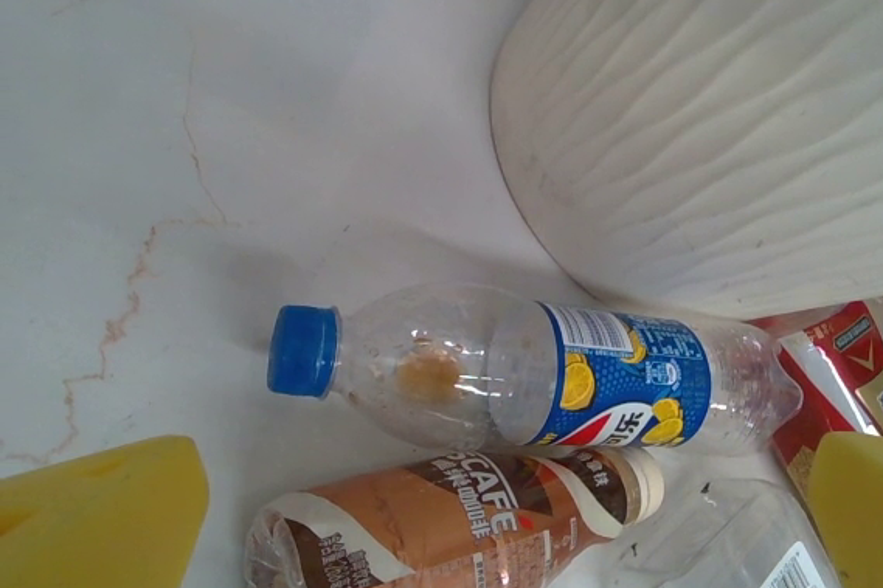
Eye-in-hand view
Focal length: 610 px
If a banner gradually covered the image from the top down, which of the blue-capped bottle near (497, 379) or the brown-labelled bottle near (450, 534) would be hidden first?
the blue-capped bottle
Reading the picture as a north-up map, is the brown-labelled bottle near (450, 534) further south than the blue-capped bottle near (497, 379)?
yes
